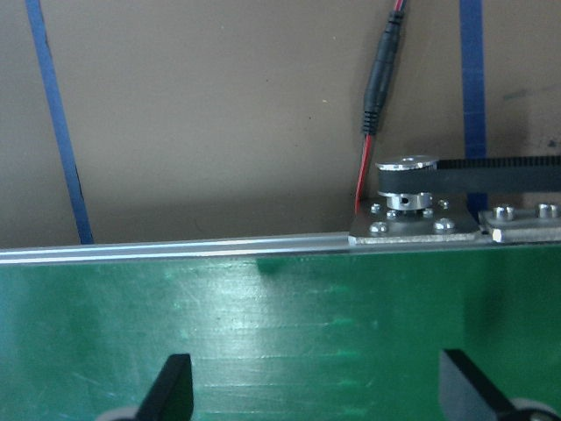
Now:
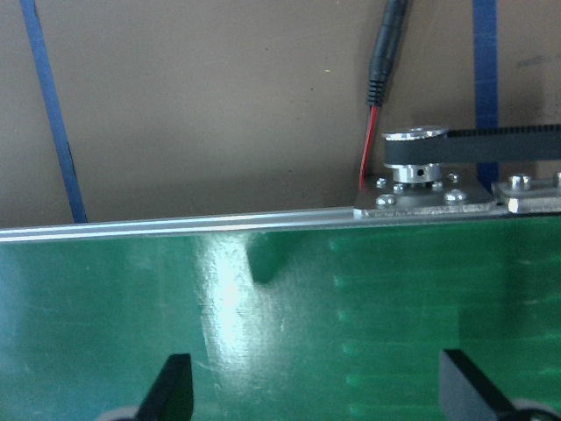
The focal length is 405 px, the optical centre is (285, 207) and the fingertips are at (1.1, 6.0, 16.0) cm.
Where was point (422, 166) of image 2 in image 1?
[413, 195]
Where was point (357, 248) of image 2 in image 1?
[350, 272]
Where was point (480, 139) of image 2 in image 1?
[468, 171]
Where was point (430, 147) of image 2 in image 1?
[421, 178]
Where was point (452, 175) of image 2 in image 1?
[443, 202]
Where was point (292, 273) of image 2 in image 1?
[288, 293]
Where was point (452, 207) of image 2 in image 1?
[440, 236]
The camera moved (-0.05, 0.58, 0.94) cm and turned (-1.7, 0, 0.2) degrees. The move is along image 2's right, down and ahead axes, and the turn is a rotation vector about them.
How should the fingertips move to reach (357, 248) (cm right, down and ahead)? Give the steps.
In image 1: (350, 272)
Lens distortion: small
Without the rotation = (350, 272) rotated by (1.7, 0, -0.2) degrees = (350, 260)
Disparity in y = 260 - 248 = 12 px
Pixels from centre = 260 - 207 = 53 px
Depth = (focal length * move down - pixels from centre * move ahead) / disparity = (405 * 0.58 - 53 * 0.94) / 12 = (234.9 - 49.82) / 12 = 185.08 / 12 = 15.4 cm
Right of the camera = (x - centre x) * depth / focal length = (357 - 285) * 15.4 / 405 = 2.7 cm
Down from the camera = (y - centre y) * depth / focal length = (248 - 207) * 15.4 / 405 = 1.6 cm
From the fingertips = (right, down, depth) - fingertips = (2.7, 1.6, 15.4) - (1.1, 6.0, 16.0) = (1.6, -4.4, -0.6) cm
Between the fingers? no
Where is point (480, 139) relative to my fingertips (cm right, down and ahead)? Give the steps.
In image 1: (468, 171)
Lens distortion: small
Without the rotation = (468, 171) rotated by (1.7, 0, -0.2) degrees = (468, 158)
Disparity in y = 158 - 139 = 19 px
Pixels from centre = 158 - 207 = -49 px
Depth = (focal length * move down - pixels from centre * move ahead) / disparity = (405 * 0.58 - (-49) * 0.94) / 19 = (234.9 - (-46.06)) / 19 = 280.96 / 19 = 14.8 cm
Right of the camera = (x - centre x) * depth / focal length = (480 - 285) * 14.8 / 405 = 7.1 cm
Down from the camera = (y - centre y) * depth / focal length = (139 - 207) * 14.8 / 405 = -2.5 cm
From the fingertips = (right, down, depth) - fingertips = (7.1, -2.5, 14.8) - (1.1, 6.0, 16.0) = (6.0, -8.5, -1.2) cm
Between the fingers? no
